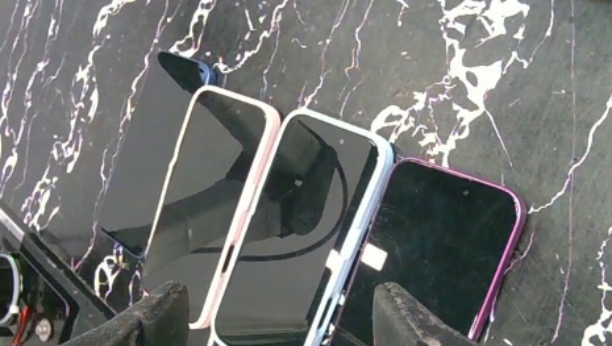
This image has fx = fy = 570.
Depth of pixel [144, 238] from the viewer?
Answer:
413 millimetres
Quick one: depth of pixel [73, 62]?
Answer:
533 millimetres
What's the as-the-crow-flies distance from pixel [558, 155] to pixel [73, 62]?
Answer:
440 millimetres
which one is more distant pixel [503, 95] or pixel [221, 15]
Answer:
Pixel [221, 15]
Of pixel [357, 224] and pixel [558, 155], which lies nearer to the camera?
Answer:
Pixel [558, 155]
